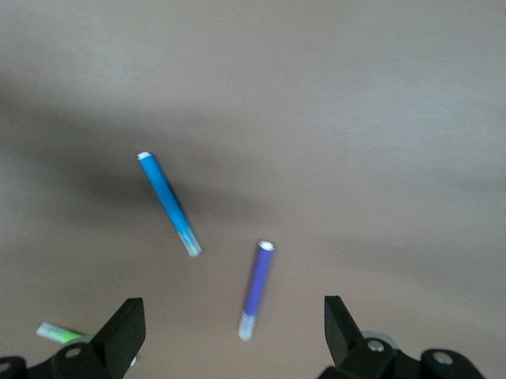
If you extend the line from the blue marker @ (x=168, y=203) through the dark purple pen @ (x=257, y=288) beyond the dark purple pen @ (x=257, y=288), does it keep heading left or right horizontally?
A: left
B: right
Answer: B
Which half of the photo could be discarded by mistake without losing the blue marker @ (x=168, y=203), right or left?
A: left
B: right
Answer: B
